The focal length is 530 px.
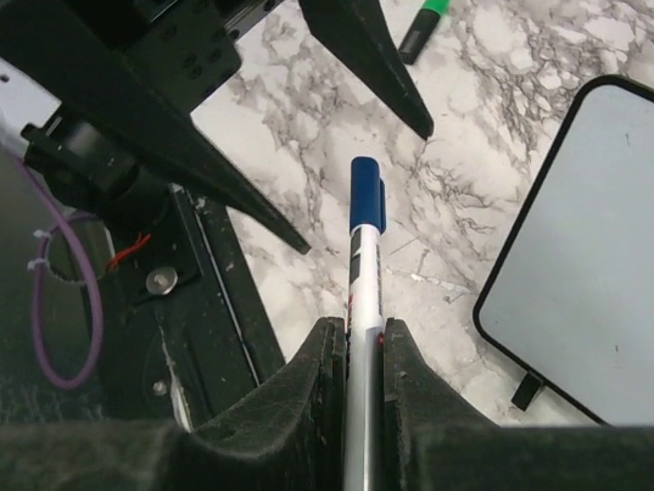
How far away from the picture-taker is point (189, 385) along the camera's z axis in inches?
18.05

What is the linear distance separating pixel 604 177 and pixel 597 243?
42 mm

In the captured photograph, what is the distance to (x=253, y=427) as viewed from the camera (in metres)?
0.075

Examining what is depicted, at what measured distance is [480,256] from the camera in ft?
1.494

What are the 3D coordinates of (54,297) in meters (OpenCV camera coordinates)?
(-0.257, 0.050, 0.531)

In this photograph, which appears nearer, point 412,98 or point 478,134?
point 412,98

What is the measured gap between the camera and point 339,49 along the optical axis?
20.4 cm

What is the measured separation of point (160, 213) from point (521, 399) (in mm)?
376

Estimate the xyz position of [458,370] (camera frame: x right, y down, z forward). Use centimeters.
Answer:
(10.6, 10.1, 41.3)

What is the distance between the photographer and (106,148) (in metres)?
0.447

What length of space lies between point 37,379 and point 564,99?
563 millimetres

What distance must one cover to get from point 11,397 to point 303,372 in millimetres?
487

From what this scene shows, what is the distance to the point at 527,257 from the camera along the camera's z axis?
35.2 cm

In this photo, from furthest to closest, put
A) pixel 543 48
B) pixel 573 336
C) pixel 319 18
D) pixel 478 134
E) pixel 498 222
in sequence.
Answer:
pixel 543 48 → pixel 478 134 → pixel 498 222 → pixel 573 336 → pixel 319 18

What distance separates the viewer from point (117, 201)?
489mm

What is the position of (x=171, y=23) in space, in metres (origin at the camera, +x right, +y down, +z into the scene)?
(-0.053, -0.076, 0.189)

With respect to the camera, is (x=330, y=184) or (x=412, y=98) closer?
(x=412, y=98)

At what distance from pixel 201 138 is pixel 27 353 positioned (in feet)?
1.385

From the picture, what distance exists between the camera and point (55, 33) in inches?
5.71

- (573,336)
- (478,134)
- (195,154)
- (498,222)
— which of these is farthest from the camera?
(478,134)

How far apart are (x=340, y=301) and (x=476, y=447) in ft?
1.430

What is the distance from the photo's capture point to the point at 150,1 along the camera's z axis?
18.5 centimetres

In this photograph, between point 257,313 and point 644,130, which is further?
point 257,313
